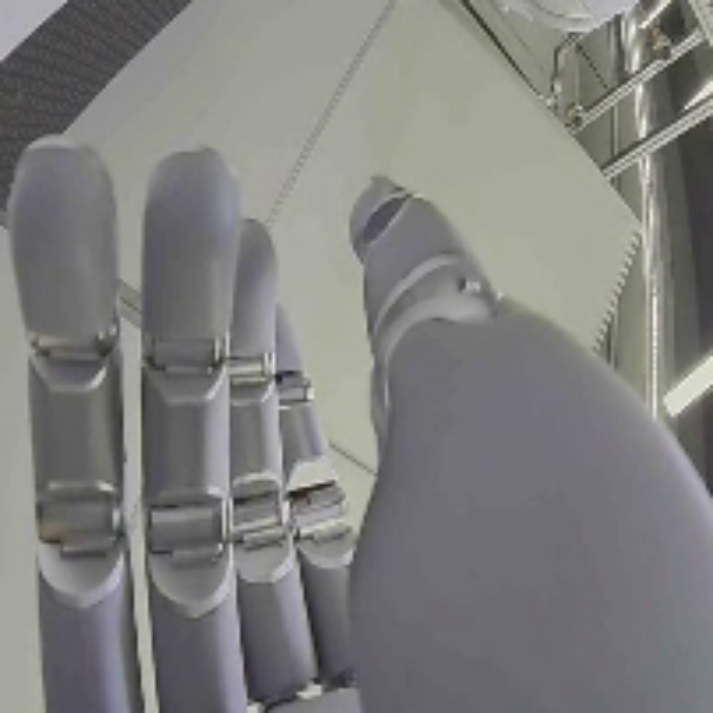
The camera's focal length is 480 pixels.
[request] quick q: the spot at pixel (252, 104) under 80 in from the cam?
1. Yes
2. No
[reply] 1. Yes
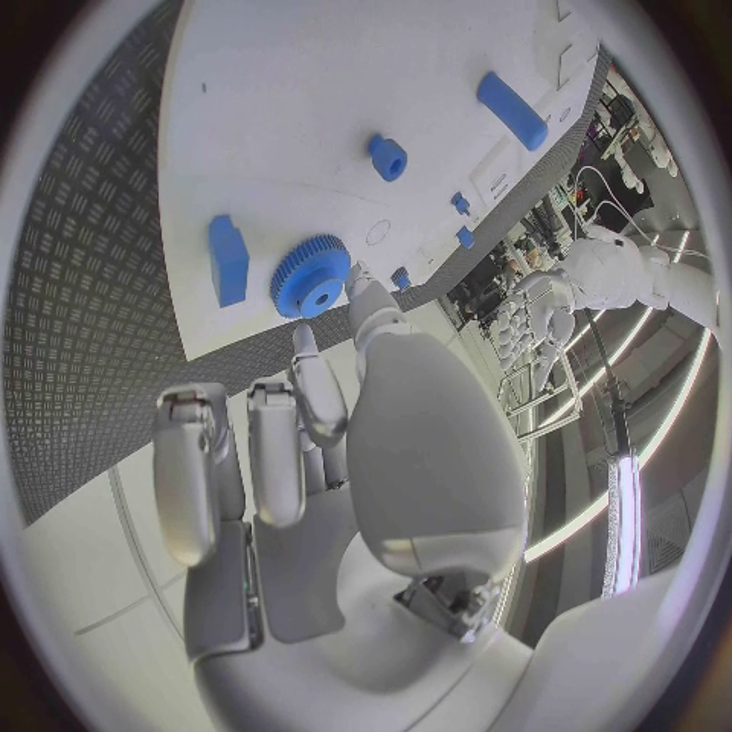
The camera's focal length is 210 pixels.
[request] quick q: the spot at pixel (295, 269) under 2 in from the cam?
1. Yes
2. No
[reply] 2. No
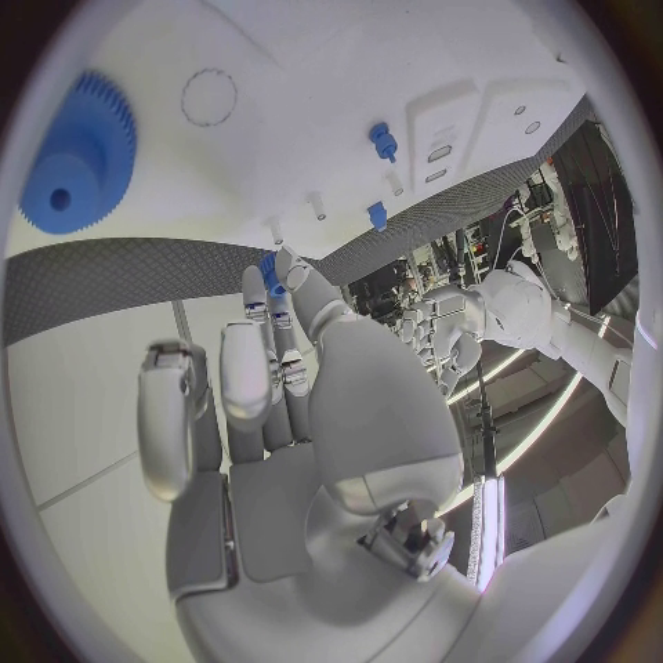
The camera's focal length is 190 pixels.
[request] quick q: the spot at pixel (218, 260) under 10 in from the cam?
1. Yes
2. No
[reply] 1. Yes
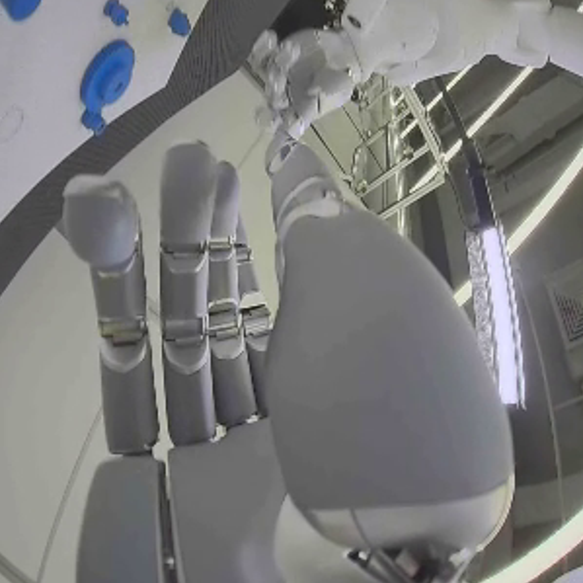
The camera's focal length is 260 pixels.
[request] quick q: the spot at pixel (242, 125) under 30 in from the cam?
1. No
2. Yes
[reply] 1. No
